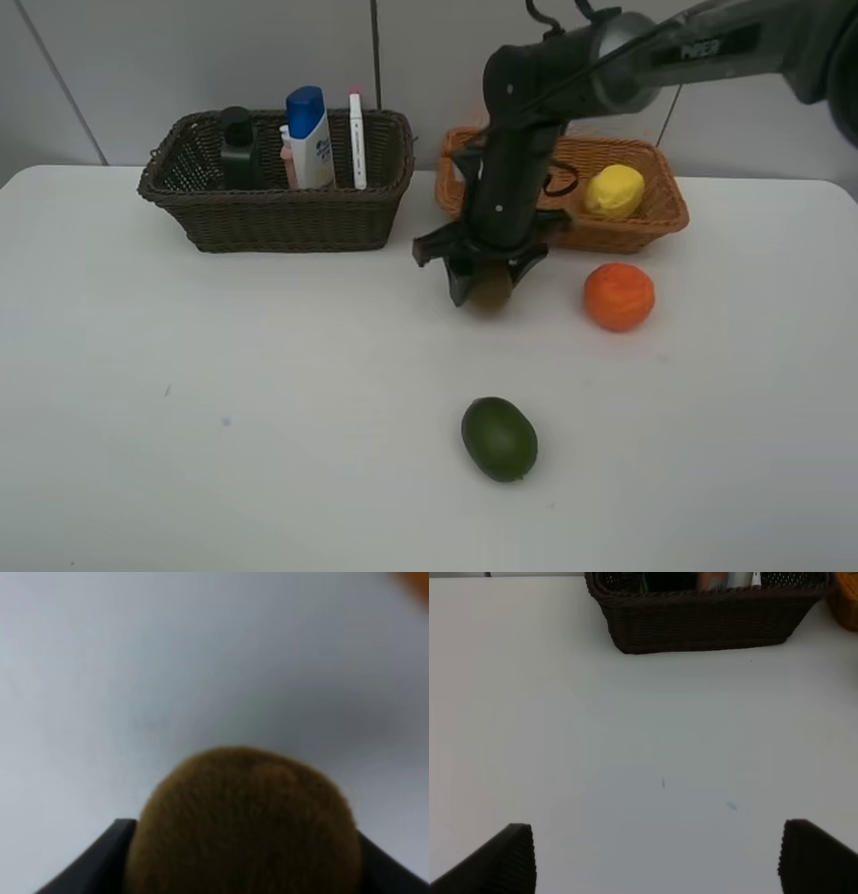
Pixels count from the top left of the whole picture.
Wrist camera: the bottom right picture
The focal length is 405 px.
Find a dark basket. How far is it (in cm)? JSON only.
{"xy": [704, 622], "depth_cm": 49.0}
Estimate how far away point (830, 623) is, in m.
0.584
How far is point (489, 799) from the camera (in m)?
0.403
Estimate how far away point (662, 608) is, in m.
0.459
